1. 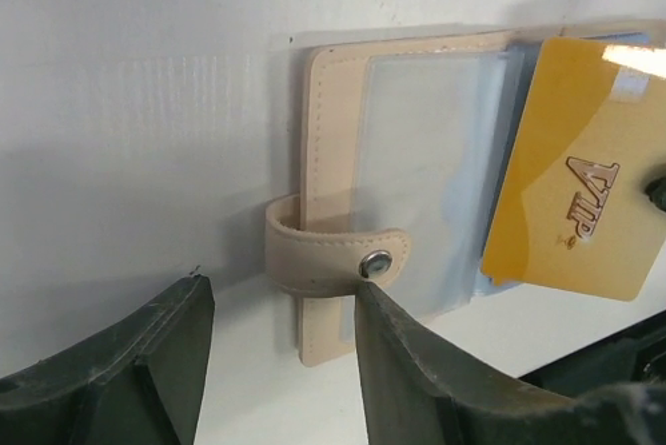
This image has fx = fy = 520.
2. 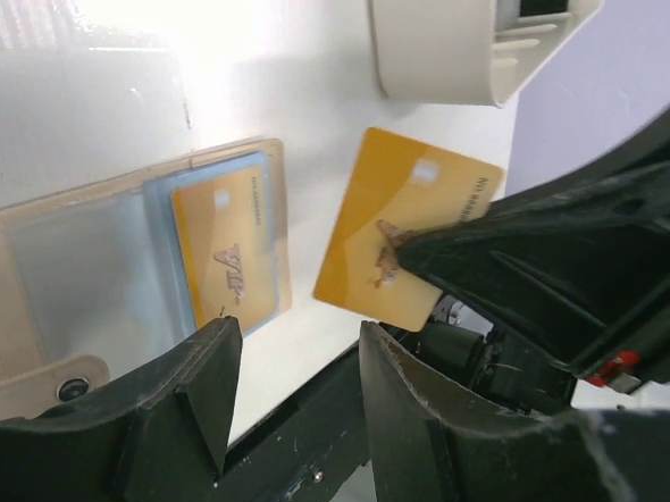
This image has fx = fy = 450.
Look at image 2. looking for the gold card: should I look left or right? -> Left.
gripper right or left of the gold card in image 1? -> Left.
